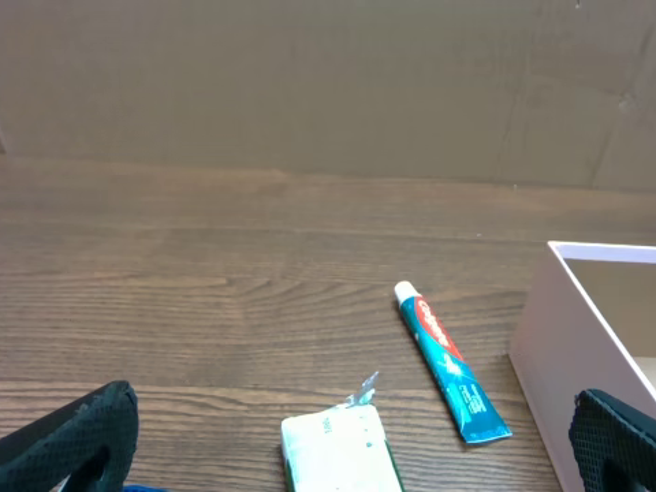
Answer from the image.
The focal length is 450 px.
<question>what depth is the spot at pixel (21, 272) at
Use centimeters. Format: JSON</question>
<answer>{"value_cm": 39.9}</answer>
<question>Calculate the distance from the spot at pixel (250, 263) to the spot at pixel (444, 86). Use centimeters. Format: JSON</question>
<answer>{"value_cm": 32.7}</answer>
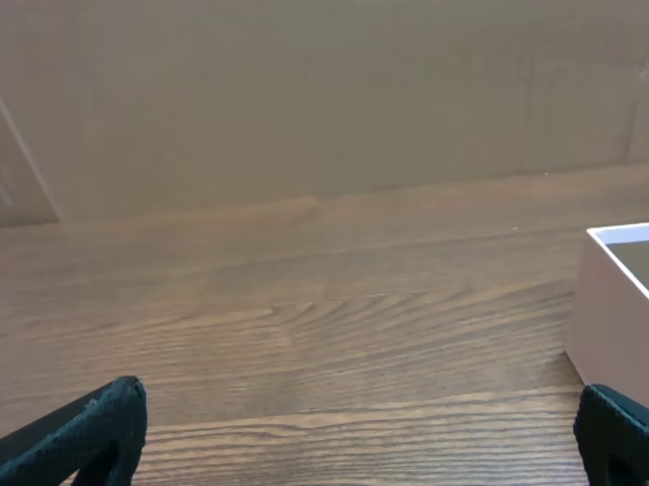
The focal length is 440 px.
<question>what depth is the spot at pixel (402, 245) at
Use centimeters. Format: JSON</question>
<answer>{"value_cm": 47.0}</answer>
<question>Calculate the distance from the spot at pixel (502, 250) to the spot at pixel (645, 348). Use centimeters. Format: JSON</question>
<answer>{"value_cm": 23.4}</answer>
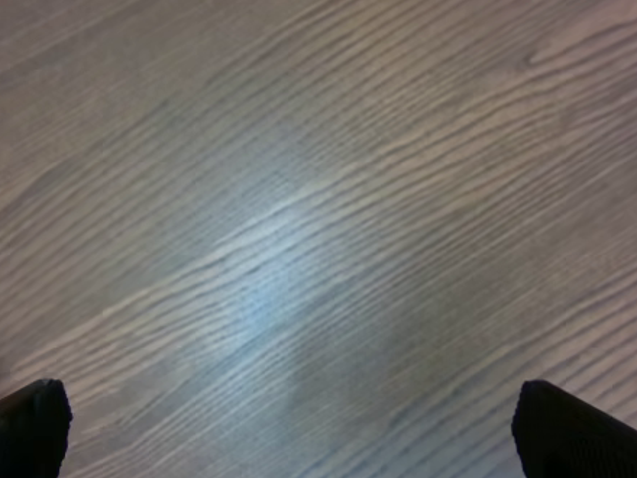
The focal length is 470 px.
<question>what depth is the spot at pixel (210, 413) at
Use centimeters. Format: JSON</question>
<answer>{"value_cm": 32.5}</answer>
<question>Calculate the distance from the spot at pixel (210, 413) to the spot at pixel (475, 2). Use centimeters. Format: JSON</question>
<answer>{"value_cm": 36.4}</answer>
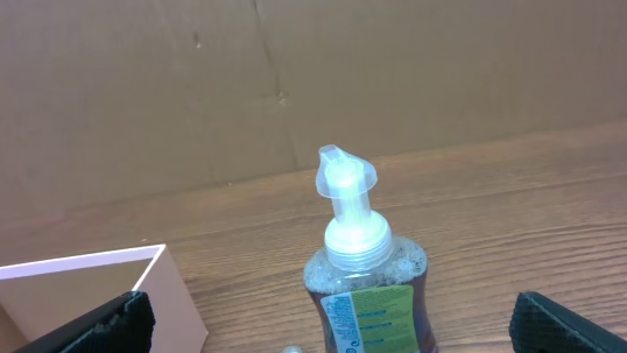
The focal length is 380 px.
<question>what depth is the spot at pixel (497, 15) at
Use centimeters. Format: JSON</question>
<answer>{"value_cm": 51.5}</answer>
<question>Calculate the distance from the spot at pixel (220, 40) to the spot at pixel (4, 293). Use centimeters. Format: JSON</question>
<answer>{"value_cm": 39.7}</answer>
